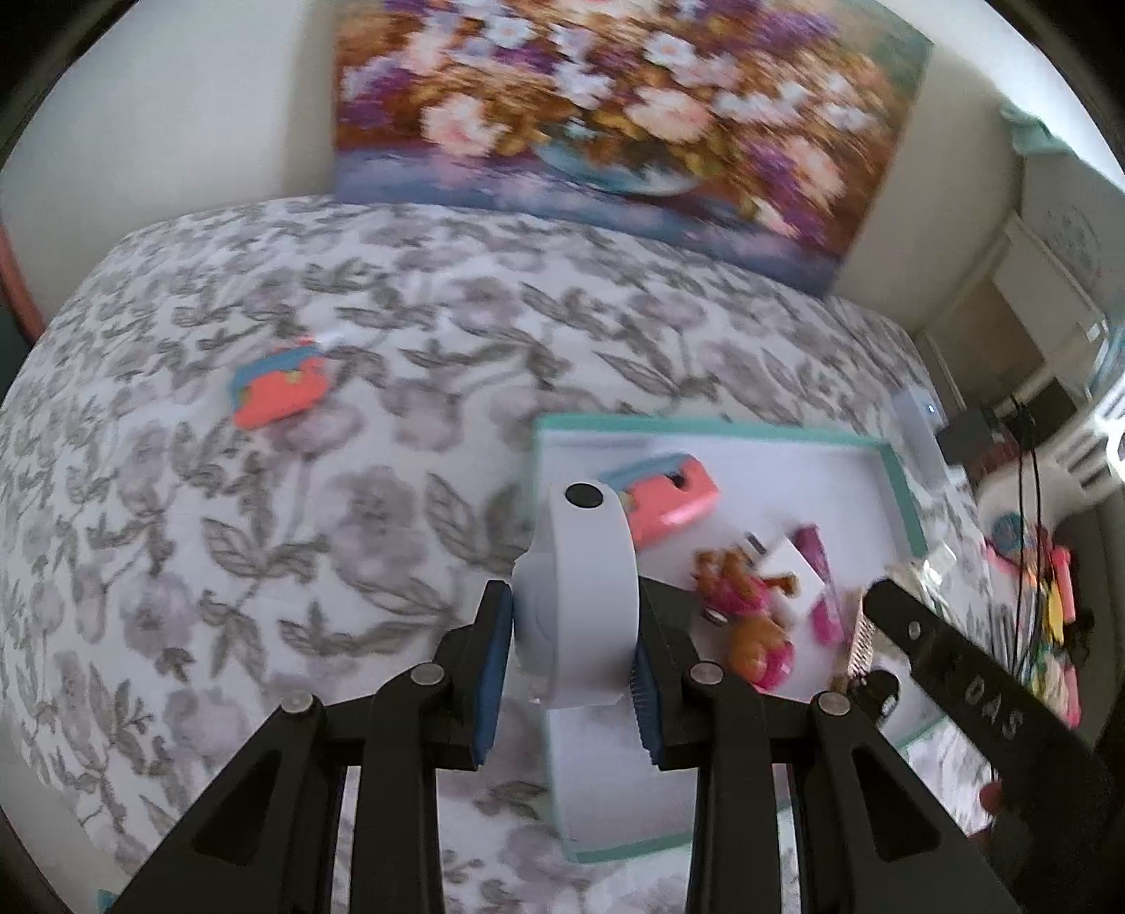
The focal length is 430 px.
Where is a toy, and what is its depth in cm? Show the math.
Location: (666, 493)
Endpoints: (647, 460), (681, 528)
Size in pixels = sqrt((681 - 647)^2 + (528 - 460)^2) = 76 px
Physical size: about 4.3 cm
Distance = focal length * physical size / size in pixels = 430 * 4.3 / 76 = 24.3 cm
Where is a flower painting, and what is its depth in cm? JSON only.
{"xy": [736, 131], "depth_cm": 28.5}
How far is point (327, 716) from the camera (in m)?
0.066
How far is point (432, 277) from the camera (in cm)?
31.9
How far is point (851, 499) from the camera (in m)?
0.278
